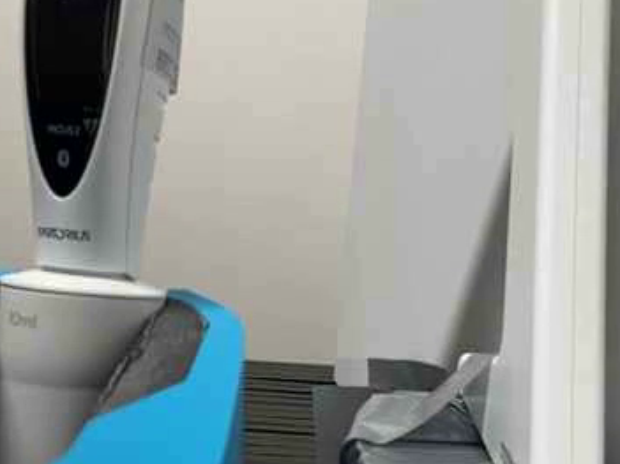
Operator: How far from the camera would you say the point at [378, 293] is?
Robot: 0.493 m
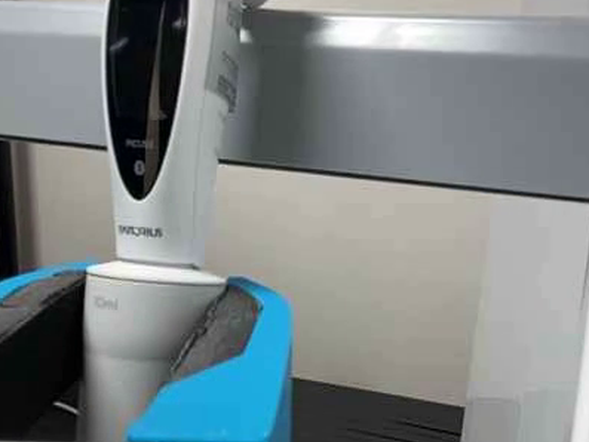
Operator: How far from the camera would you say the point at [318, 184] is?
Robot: 0.925 m
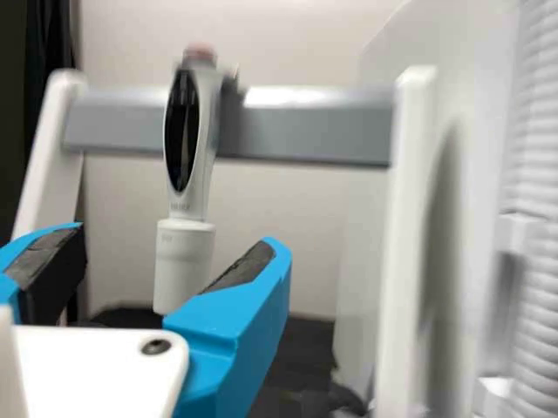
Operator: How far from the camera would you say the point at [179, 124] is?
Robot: 0.241 m
